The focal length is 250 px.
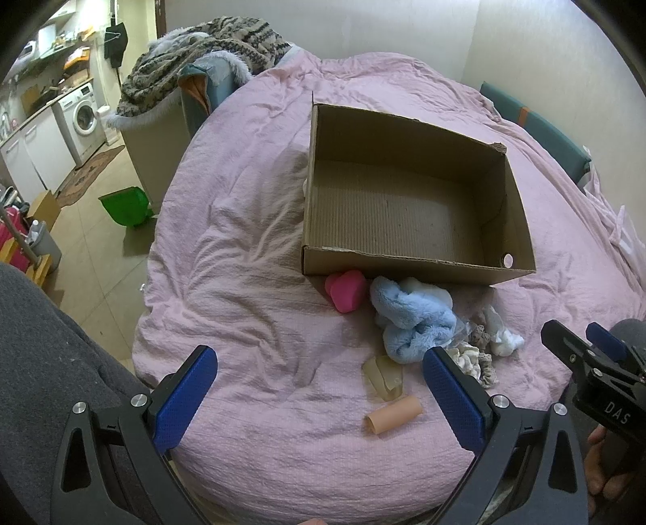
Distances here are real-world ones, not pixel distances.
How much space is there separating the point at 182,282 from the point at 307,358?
195mm

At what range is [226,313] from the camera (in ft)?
0.835

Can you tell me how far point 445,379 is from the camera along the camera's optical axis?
8.2cm

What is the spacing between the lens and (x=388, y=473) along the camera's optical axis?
0.157 metres

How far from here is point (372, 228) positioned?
0.318 m

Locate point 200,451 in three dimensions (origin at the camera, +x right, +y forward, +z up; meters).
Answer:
(-0.108, 0.163, -0.159)

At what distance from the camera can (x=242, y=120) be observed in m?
0.424

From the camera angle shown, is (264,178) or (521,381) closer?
(521,381)

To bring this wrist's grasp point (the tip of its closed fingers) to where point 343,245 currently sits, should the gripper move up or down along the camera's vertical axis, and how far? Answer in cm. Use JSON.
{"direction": "up", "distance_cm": 7.1}

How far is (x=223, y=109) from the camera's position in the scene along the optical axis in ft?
1.363

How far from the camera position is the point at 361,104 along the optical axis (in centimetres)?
76.8

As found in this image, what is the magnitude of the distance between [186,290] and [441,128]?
15.18 inches

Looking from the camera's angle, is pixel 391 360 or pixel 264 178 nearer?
pixel 391 360

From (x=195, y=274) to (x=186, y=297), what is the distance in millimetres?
32

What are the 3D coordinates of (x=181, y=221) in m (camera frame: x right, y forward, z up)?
(-0.199, 0.313, 0.077)

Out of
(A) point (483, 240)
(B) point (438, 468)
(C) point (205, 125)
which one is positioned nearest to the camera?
(B) point (438, 468)

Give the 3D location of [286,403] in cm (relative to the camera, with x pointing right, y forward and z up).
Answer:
(-3.1, 20.8, -12.0)

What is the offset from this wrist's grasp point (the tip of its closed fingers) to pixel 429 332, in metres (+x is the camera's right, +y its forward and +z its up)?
(0.100, 0.076, -0.018)

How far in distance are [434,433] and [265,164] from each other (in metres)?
0.447

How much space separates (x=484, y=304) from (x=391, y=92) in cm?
107.4

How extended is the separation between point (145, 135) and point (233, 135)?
47.6 cm

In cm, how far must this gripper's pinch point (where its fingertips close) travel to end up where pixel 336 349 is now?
11.6

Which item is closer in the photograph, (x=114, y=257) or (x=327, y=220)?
(x=327, y=220)

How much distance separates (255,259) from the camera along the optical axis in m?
0.301

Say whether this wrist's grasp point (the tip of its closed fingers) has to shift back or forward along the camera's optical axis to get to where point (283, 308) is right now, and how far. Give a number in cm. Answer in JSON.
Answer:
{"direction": "forward", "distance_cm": 12.1}

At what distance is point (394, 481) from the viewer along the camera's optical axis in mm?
151

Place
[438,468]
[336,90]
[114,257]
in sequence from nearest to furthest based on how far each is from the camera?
[438,468], [336,90], [114,257]
